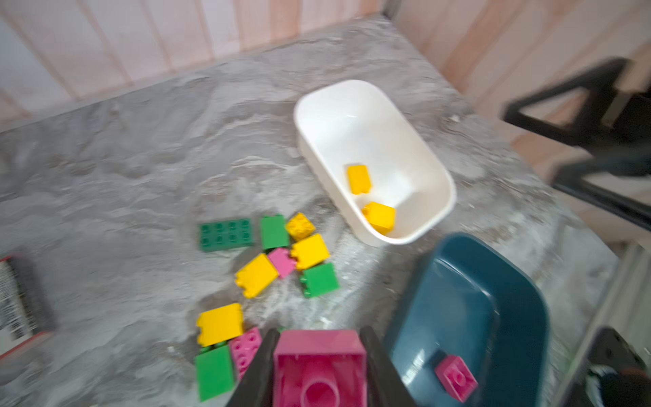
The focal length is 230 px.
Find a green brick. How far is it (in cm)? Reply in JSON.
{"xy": [319, 282], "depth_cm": 28.1}
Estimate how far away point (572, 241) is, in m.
0.426
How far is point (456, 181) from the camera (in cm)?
42.4
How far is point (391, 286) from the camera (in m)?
0.328
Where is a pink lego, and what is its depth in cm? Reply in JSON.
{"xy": [455, 376], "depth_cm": 27.6}
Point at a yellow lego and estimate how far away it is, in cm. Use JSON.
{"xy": [220, 323], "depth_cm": 24.7}
